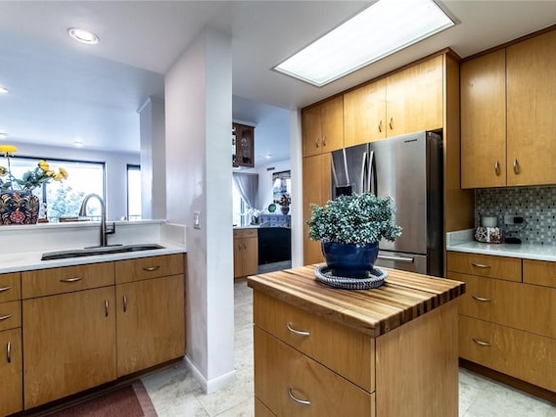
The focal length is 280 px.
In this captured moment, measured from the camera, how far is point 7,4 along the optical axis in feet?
5.23

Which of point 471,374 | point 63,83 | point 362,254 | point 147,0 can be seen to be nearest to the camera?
point 362,254

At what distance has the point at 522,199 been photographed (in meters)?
2.31

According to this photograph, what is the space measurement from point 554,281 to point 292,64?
2.42 metres

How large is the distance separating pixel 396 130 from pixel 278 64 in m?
1.17

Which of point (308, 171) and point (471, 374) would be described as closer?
point (471, 374)

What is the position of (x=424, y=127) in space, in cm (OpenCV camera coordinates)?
(119, -66, 224)

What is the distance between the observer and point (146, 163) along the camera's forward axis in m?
3.79

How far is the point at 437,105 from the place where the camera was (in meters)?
2.17

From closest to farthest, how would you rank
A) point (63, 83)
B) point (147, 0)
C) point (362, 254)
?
1. point (362, 254)
2. point (147, 0)
3. point (63, 83)

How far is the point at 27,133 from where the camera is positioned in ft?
17.2

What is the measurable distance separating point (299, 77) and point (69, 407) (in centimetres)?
300

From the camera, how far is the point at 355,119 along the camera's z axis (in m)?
2.74

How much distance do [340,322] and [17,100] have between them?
4930 mm

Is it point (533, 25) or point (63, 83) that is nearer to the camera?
point (533, 25)

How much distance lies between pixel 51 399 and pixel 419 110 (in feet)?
10.5

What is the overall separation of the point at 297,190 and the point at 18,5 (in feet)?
8.69

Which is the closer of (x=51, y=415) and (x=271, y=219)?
(x=51, y=415)

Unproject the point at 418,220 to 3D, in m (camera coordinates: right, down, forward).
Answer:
(1.08, 0.09, 2.13)

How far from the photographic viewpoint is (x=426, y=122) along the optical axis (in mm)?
2226

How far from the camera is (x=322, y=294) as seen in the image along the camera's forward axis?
96 centimetres

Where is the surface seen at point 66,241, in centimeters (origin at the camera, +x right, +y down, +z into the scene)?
(-168, 26, 220)

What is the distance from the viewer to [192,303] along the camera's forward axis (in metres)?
2.05
